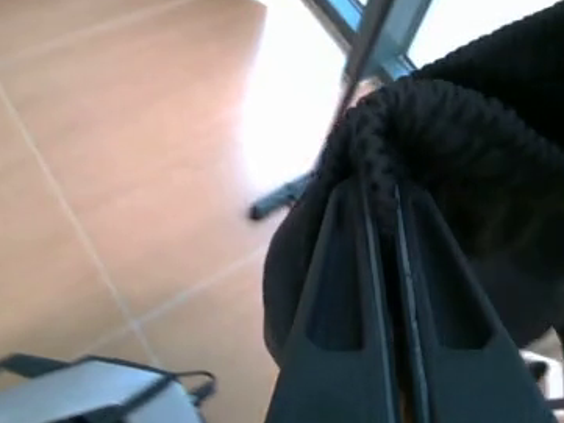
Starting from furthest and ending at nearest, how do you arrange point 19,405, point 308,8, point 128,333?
point 308,8 → point 128,333 → point 19,405

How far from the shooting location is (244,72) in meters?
1.525

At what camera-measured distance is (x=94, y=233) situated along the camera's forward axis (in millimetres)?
1288

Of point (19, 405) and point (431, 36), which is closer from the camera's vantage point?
point (19, 405)

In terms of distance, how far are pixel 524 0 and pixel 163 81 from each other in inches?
38.11

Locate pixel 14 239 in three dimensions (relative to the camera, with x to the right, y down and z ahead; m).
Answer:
(-0.621, 0.067, 1.262)

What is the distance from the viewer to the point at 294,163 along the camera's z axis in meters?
1.422

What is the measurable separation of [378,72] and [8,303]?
1.154m

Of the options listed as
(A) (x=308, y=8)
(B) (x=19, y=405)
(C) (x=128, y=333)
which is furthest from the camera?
(A) (x=308, y=8)

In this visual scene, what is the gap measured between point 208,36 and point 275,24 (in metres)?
0.218

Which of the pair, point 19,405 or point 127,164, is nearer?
point 19,405

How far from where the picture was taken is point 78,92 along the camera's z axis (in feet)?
4.712

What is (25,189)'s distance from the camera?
1314 millimetres

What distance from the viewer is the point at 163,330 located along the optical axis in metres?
1.210

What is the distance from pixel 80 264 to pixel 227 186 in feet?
1.313

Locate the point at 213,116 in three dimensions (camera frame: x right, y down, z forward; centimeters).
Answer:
(-18.6, -26.7, 145.4)

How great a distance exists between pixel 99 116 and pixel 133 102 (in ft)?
0.319

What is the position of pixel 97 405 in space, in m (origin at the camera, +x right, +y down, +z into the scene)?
(-0.312, 0.333, 0.901)

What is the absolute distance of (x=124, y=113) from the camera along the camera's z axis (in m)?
1.426

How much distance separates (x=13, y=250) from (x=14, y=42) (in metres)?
0.610

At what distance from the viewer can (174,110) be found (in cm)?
144.8

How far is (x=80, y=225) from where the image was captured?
129.2 cm
